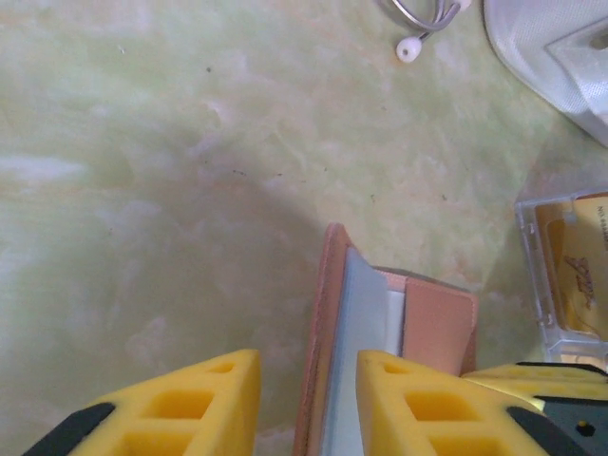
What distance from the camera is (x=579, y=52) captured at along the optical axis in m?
0.23

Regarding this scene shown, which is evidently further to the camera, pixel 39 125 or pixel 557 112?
pixel 557 112

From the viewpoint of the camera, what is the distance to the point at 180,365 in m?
0.12

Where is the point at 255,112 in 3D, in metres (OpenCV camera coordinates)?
(-0.020, -0.046, 0.149)

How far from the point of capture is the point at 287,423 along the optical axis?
141 millimetres

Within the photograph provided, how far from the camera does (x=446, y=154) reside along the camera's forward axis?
0.695ft

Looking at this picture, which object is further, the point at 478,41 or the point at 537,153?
the point at 537,153

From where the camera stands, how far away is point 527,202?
248 millimetres

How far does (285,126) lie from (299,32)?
46mm

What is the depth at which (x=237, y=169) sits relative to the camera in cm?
14.2

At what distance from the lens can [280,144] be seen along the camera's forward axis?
0.15 metres

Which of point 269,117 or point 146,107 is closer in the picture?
point 146,107

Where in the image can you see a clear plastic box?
(574, 271)

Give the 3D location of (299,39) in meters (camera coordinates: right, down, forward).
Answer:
(-0.002, -0.083, 0.165)

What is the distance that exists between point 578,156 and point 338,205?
0.26 meters

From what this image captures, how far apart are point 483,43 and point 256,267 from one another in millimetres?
222

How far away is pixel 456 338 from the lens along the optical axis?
19.0 centimetres

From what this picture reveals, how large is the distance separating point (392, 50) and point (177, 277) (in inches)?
6.28
